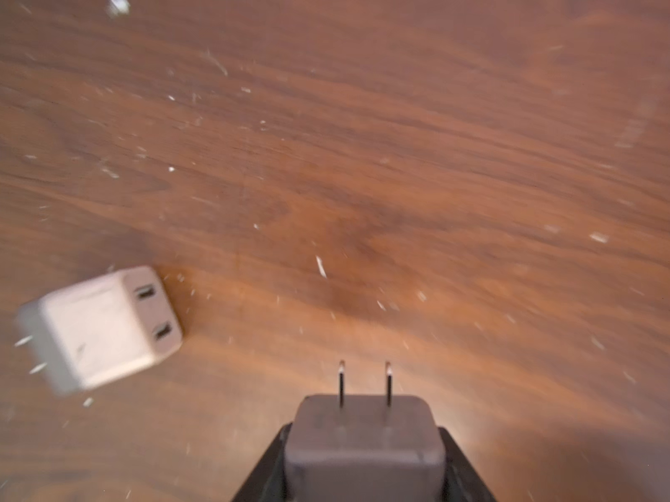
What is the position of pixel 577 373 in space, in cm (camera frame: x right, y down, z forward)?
(13.1, 6.2, 13.8)

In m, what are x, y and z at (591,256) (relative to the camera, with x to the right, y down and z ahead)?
(0.132, 0.002, 0.133)

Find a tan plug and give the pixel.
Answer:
[364,434]

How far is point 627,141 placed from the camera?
0.423 feet

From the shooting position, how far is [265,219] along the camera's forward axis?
0.142m

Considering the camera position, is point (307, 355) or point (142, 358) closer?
point (142, 358)

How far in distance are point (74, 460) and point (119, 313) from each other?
10.3 cm

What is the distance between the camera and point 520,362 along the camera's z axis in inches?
5.48

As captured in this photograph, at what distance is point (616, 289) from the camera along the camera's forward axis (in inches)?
5.27

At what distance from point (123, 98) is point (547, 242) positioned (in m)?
0.212

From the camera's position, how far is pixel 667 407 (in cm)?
13.7

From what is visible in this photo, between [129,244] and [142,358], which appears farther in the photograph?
[129,244]

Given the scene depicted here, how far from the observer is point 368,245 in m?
0.139

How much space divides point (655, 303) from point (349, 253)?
0.164 m

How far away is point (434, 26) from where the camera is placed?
13.1 centimetres

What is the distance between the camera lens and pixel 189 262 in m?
0.146

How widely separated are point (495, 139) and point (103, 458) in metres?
0.257
